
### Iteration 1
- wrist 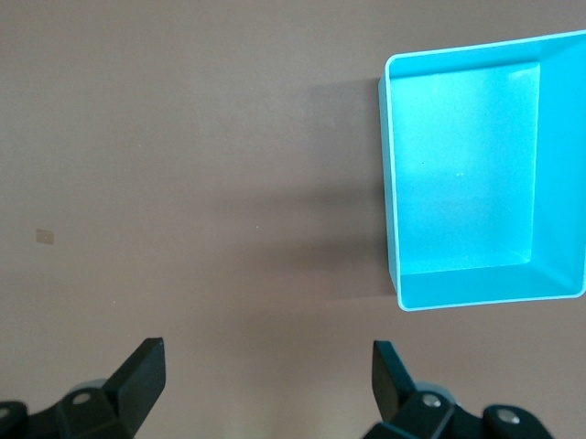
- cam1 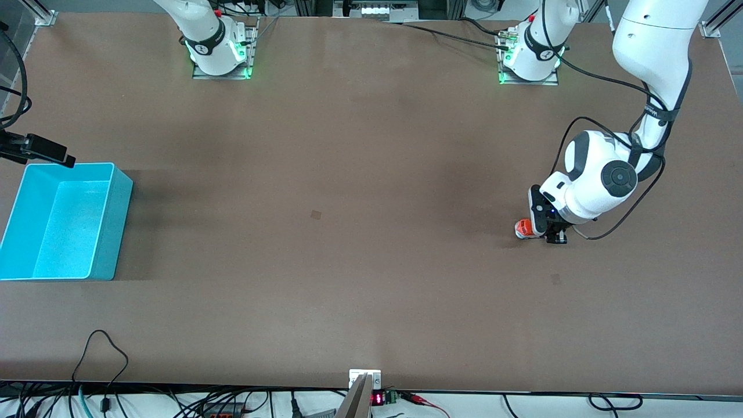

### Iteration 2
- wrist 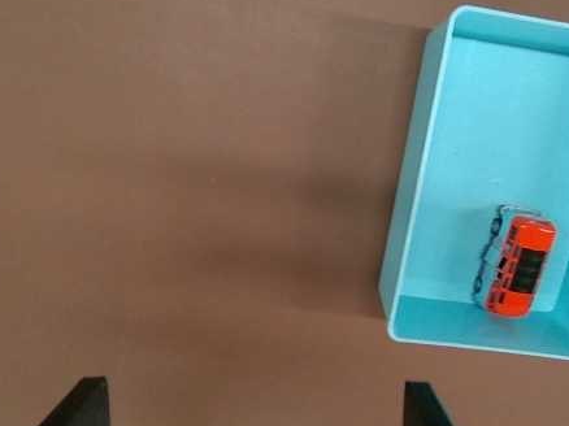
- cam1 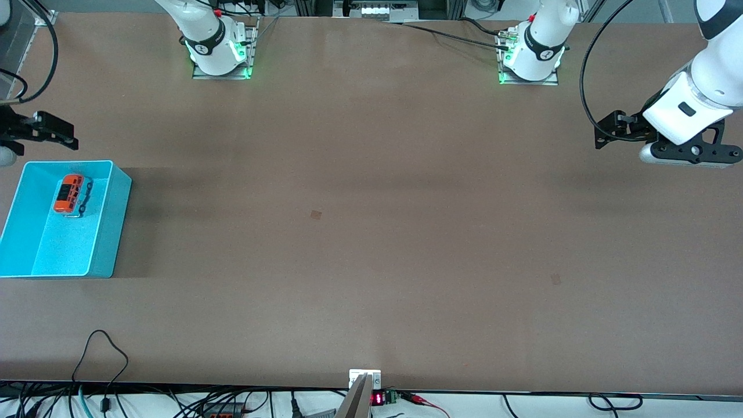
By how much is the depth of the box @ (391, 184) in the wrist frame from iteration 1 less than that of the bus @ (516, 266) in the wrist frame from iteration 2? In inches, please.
4 inches
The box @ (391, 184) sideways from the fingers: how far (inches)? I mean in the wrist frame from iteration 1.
right by 5 inches
